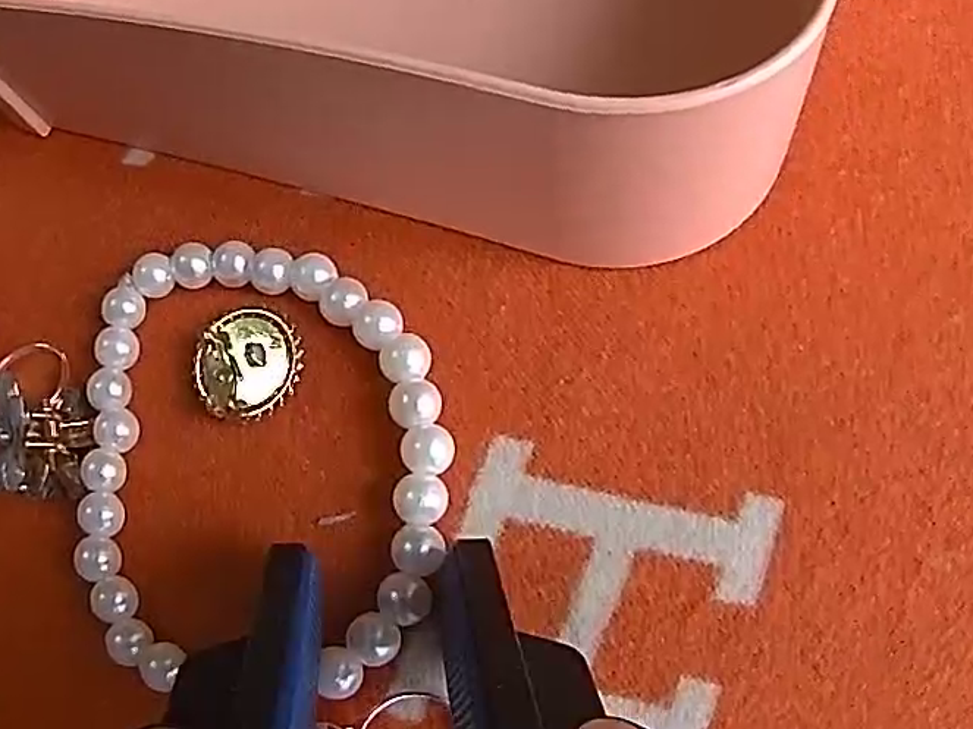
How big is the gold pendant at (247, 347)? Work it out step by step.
True size ≈ 1.9 cm
Edges: (247, 308), (247, 420)
Size in the image = 420 − 308 = 112 px
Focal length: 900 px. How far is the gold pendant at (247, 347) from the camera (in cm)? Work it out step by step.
Distance = focal length × true size ÷ size in the image = 900 × 1.9 ÷ 112 = 15.3 cm
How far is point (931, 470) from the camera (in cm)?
11.7
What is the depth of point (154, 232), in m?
0.16
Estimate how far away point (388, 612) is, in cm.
12.7
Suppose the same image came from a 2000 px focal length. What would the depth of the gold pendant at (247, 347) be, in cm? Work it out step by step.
Distance = focal length × true size ÷ size in the image = 2000 × 1.9 ÷ 112 = 33.9 cm
